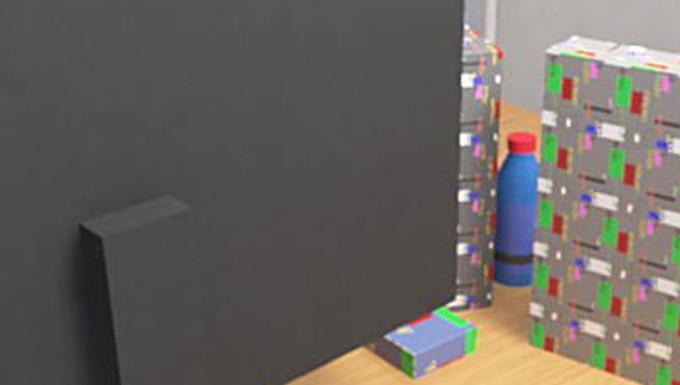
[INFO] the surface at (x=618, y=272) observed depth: 34in.
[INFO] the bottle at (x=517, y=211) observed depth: 40in.
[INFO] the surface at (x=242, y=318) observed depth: 26in.
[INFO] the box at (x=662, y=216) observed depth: 32in.
